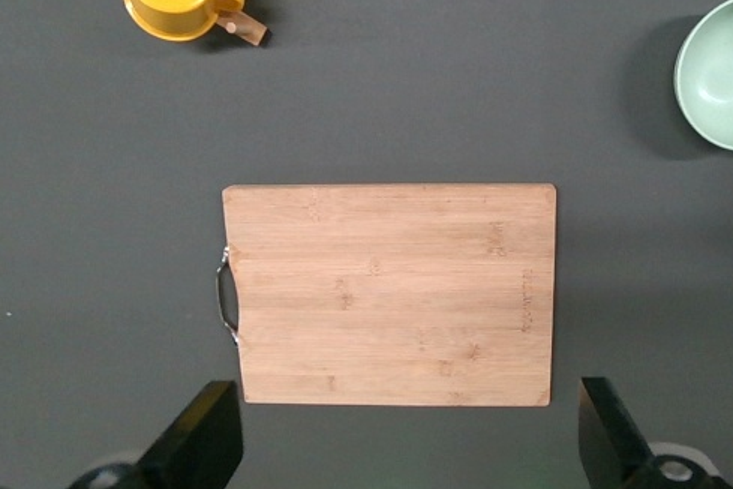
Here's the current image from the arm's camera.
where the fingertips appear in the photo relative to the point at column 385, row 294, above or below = below
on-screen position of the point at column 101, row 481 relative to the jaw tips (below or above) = below
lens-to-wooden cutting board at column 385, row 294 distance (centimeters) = 60.1
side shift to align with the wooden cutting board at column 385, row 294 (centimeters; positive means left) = 5.5
